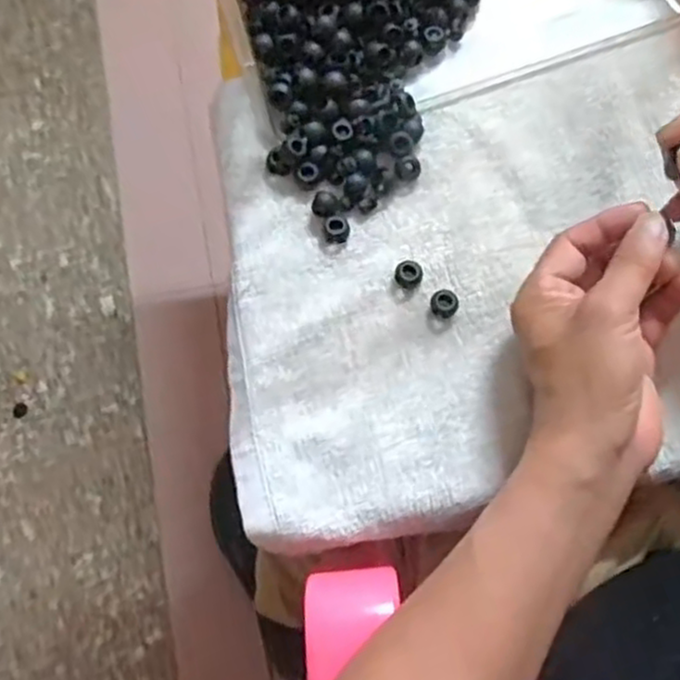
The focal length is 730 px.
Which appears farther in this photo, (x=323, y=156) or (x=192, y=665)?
(x=192, y=665)

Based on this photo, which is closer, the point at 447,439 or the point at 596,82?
the point at 447,439

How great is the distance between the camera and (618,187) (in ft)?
1.360

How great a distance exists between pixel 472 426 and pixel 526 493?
76 millimetres

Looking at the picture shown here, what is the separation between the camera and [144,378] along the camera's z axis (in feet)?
3.010

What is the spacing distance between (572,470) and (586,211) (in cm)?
17.4

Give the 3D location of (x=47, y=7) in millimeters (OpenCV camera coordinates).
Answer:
(-407, -478, 1091)

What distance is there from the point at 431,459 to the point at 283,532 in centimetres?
8.3

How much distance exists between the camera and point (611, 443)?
316mm

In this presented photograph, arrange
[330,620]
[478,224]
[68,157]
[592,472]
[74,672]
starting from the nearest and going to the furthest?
[592,472] → [330,620] → [478,224] → [74,672] → [68,157]

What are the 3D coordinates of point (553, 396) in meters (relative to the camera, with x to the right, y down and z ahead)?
(0.100, 0.025, 0.327)

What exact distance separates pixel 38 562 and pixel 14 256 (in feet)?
1.238

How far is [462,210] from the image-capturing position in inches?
16.49

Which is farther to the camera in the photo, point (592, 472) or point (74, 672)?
point (74, 672)

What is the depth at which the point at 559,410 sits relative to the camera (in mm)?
322

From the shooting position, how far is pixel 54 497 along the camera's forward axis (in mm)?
903

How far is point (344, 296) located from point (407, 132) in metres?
0.105

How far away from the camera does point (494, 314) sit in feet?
1.321

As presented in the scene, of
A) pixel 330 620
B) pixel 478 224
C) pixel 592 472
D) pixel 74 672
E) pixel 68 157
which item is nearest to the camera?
pixel 592 472

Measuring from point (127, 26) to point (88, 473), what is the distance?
1.881ft

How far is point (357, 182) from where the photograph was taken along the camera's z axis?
422mm

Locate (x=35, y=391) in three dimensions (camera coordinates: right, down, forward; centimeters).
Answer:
(-35.1, 5.7, 93.3)

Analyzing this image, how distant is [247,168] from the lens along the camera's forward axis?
43.4 centimetres
